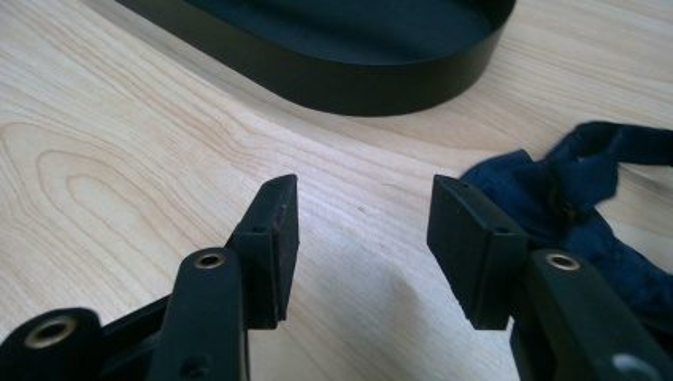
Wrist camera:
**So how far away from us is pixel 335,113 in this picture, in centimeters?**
about 16.4 centimeters

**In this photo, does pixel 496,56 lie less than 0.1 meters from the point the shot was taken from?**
nope

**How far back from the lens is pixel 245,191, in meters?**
about 0.142 meters

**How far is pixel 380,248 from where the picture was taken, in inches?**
about 5.1 inches

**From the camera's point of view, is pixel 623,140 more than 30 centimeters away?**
nope

